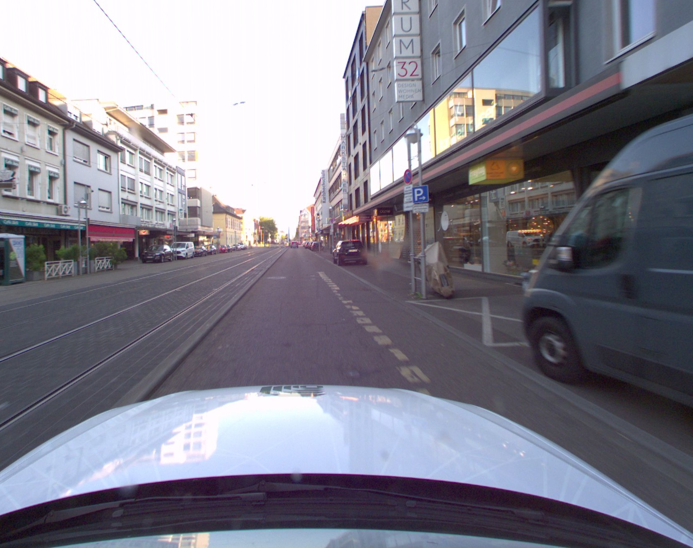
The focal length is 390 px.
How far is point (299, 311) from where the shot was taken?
8445mm

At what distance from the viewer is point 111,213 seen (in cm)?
3132

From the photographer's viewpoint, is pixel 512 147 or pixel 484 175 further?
pixel 484 175

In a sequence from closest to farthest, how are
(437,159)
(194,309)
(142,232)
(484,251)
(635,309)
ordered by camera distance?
(635,309) → (194,309) → (484,251) → (437,159) → (142,232)

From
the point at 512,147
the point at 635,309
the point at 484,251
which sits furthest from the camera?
the point at 484,251

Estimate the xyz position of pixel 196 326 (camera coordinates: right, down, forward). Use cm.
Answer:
(-262, 89, 645)

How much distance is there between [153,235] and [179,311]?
3888cm

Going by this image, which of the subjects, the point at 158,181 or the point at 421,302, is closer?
the point at 421,302

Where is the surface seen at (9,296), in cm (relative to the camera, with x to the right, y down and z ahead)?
(-1163, 82, 1181)

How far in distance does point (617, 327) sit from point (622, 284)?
1.20 ft

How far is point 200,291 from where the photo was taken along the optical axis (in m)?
11.3

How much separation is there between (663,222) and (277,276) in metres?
14.7

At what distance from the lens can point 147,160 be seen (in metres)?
40.4

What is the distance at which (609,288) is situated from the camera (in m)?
3.77

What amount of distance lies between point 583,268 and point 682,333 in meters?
0.95

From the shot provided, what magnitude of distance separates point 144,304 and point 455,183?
12.3 metres

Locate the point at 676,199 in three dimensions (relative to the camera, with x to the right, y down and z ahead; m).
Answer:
(2.32, -0.55, 3.15)

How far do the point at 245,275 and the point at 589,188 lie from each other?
46.2 feet

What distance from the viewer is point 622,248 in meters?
3.56

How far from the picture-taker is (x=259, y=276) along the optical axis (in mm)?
15752

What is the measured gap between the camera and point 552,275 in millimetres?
4515

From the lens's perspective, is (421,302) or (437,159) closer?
(421,302)

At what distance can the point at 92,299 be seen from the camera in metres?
9.75
